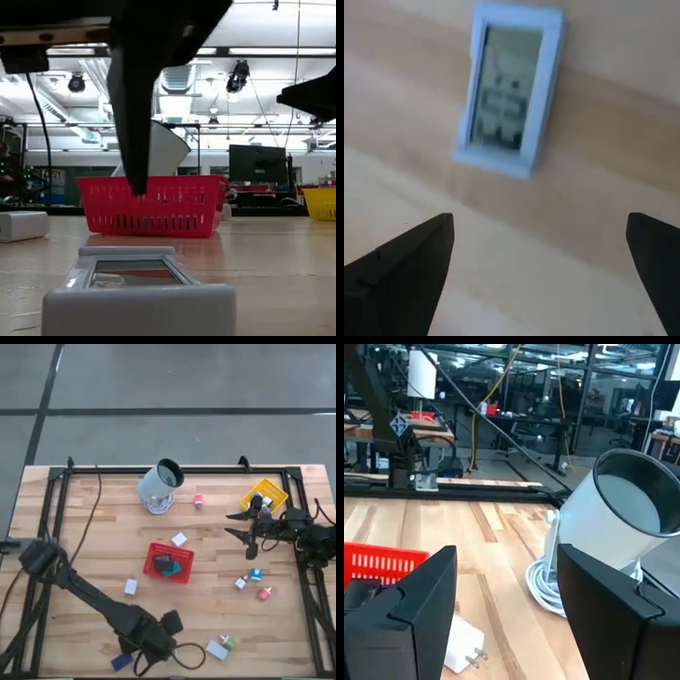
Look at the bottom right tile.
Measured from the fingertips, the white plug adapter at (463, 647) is 20.4 centimeters away.
